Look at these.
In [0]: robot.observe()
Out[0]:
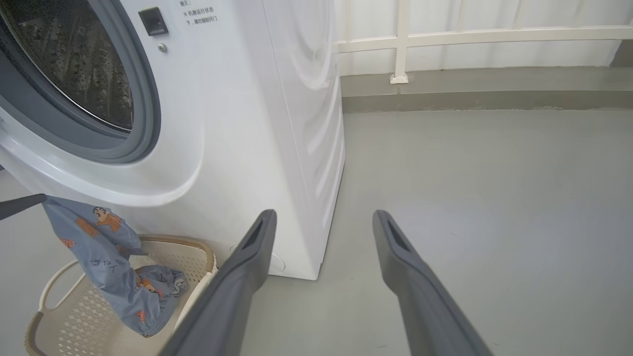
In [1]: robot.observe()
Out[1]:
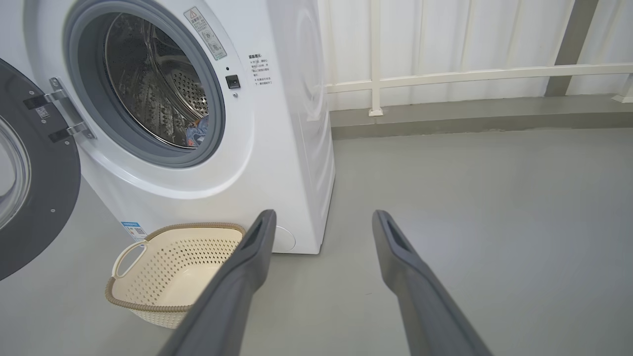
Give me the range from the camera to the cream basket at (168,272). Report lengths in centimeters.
61.2
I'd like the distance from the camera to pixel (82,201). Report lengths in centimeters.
106.7
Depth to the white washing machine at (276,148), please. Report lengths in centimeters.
44.0
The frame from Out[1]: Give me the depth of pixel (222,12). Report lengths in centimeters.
33.3
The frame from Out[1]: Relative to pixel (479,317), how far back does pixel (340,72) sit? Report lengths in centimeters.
68.6
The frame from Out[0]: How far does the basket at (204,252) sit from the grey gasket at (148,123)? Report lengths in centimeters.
22.6
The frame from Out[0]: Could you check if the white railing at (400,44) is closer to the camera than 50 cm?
no
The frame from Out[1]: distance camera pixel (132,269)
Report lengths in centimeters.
52.9
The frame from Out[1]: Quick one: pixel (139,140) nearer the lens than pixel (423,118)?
yes
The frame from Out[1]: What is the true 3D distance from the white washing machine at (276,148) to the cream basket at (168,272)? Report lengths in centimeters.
46.3
